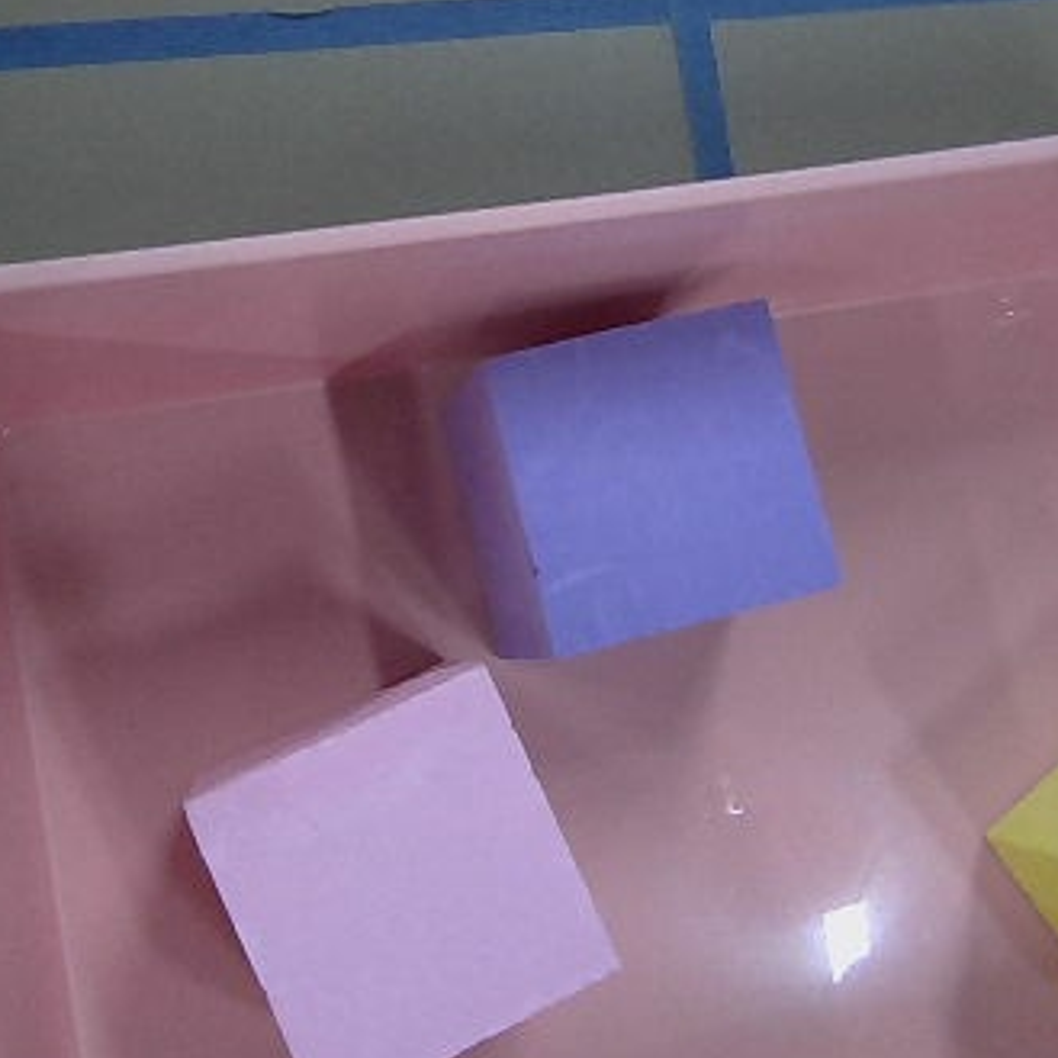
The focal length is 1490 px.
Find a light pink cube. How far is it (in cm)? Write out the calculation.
Pixel: (400, 882)
Opposite edges: (331, 731), (473, 1044)
Span in pixels = sqrt((473 - 331)^2 + (1044 - 731)^2) = 344 px
Physical span ≈ 6.3 cm
Depth = focal length * physical span / span in pixels = 1490 * 6.3 / 344 = 27.3 cm
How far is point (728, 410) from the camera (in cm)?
29.9
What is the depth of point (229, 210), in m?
0.347
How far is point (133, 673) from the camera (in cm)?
32.6
